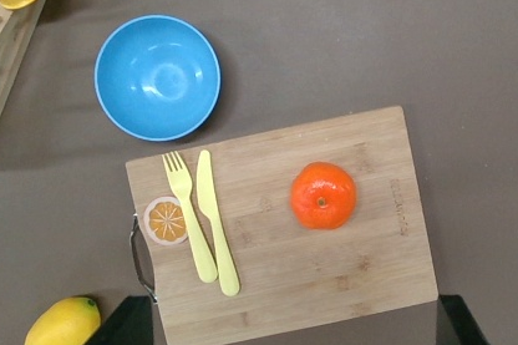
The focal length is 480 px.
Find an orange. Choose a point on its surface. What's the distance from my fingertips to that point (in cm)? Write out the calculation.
Where the fingertips would meet: pixel (296, 306), depth ≈ 16.4 cm
Orange: pixel (324, 189), depth ≈ 50.6 cm
Ahead = object depth - fingertip depth = 50.6 - 16.4 = 34.2 cm
Right of the fingertips ≈ 0.8 cm
Down from the fingertips ≈ 0.7 cm
Distance = √(ahead² + right² + down²) = √(34.2² + 0.8² + 0.7²) = 34.2 cm
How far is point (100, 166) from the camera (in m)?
0.57
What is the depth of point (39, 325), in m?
0.53
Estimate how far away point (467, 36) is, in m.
0.57
